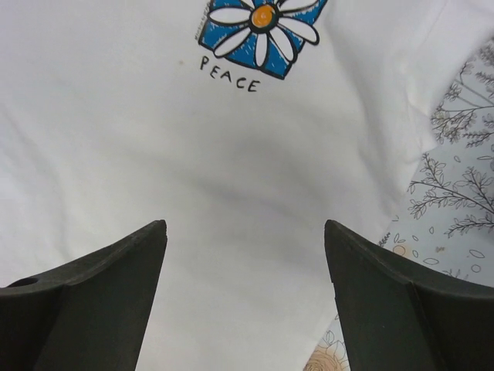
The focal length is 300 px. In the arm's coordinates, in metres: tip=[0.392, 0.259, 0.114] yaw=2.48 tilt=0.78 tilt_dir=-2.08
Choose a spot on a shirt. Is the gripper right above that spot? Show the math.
Shirt: at (154, 139)
Where the gripper would land: (263, 202)
Error right in the image ~ -0.088 m
Error up in the image ~ 0.049 m
Image right, in the arm's axes = (cos(yaw), sin(yaw)) = (cos(2.48), sin(2.48)) = (-0.789, 0.614)
Image up, in the arm's axes = (-sin(yaw), cos(yaw)) = (-0.614, -0.789)
Move = error right * image right + error up * image up = -0.088 * (-0.789, 0.614) + 0.049 * (-0.614, -0.789) = (0.039, -0.093) m
New position = tip + move = (0.392, 0.259) + (0.039, -0.093) = (0.431, 0.166) m
Distance to move = sqrt(0.039**2 + (-0.093)**2) = 0.101 m
Lined up (within 0.02 m)? 0.101 >= 0.02, so no
